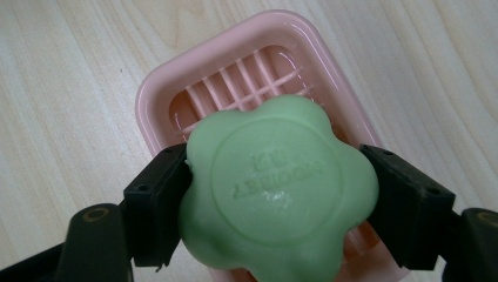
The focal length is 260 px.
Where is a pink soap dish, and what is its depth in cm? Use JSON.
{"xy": [267, 60], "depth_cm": 10.8}
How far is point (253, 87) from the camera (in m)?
0.111
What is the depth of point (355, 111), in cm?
9.8
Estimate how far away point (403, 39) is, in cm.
13.1
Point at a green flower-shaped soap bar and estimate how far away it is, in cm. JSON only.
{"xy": [281, 194], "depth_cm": 6.7}
